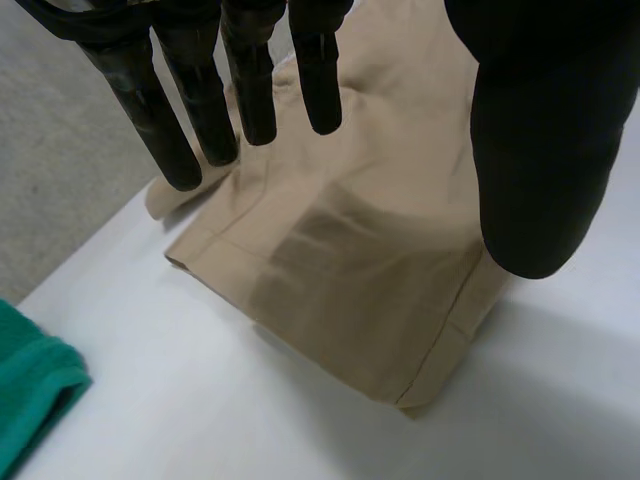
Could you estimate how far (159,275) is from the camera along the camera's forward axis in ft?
1.109

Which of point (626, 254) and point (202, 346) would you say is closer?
point (626, 254)

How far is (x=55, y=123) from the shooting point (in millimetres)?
565

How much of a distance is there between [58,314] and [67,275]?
0.122m

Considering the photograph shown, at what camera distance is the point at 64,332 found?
1.219ft

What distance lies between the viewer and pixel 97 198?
0.613 m

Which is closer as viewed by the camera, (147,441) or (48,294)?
(147,441)

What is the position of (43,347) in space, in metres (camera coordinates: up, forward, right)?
(-0.079, 0.296, -0.211)

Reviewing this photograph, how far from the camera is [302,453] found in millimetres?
146

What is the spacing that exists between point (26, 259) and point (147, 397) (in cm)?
49.2

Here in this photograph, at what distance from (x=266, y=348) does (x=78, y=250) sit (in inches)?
20.97

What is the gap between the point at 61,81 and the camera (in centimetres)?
56.0

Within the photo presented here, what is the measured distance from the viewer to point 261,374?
0.611 feet

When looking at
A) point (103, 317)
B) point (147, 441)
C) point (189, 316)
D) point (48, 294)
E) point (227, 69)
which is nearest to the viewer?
point (147, 441)

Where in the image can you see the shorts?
(370, 301)

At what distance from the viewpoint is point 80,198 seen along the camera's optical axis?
1.969ft

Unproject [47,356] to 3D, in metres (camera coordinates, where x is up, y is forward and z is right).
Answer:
(-0.083, 0.284, -0.200)
